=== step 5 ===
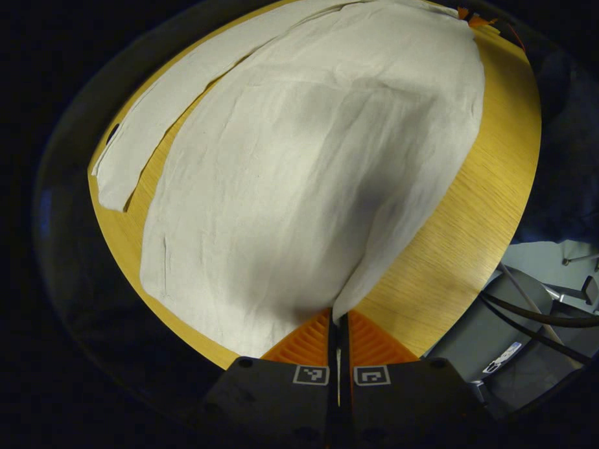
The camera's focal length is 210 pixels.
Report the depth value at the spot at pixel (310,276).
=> About 14.0 cm from the camera.
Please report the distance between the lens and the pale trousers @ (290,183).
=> The camera is 14.1 cm from the pale trousers @ (290,183).
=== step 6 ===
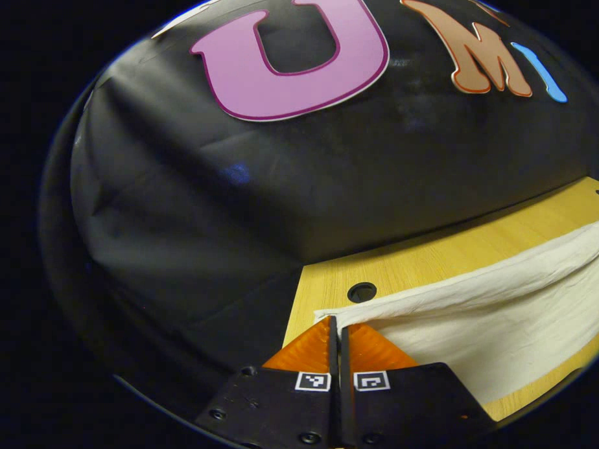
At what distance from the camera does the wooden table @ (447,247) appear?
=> Depth: 35.5 cm.
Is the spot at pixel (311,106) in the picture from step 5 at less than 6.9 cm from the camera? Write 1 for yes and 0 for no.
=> 0
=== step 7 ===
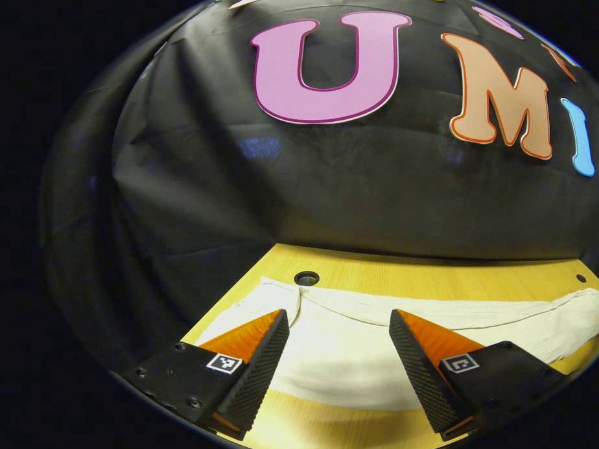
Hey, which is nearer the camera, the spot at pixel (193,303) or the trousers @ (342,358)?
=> Looks like the trousers @ (342,358).
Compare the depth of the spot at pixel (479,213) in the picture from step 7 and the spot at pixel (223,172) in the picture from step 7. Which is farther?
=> The spot at pixel (223,172) in the picture from step 7 is more distant.
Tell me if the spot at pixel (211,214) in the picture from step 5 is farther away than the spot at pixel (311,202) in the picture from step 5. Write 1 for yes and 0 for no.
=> 1
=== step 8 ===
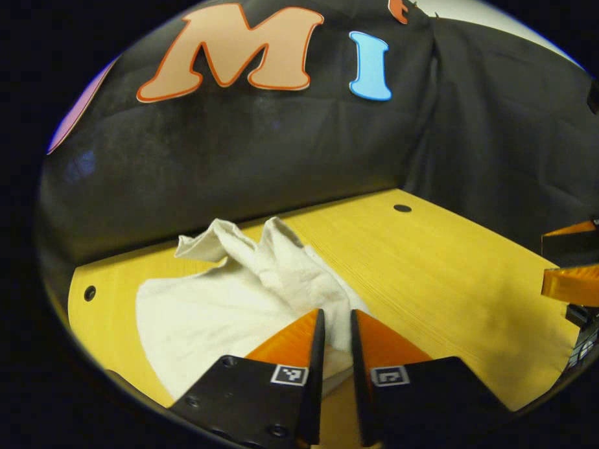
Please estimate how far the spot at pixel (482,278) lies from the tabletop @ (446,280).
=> Roughly 9.3 cm in a straight line.
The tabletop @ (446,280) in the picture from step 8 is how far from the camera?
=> Roughly 28.8 cm from the viewpoint.
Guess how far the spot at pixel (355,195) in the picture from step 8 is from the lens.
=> Roughly 59.3 cm from the viewpoint.
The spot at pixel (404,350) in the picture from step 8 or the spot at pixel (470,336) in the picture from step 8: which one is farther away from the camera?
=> That's the spot at pixel (470,336) in the picture from step 8.
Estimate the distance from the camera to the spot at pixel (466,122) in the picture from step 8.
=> It's about 50.0 cm away.
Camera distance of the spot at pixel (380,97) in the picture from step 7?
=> Depth: 28.9 cm.
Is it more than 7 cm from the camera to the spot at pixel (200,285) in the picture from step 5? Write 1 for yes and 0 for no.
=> 1
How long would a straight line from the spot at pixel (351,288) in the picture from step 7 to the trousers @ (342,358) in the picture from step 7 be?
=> Estimated: 19.4 cm.
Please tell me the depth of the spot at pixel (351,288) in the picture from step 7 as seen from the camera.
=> Approximately 42.6 cm.
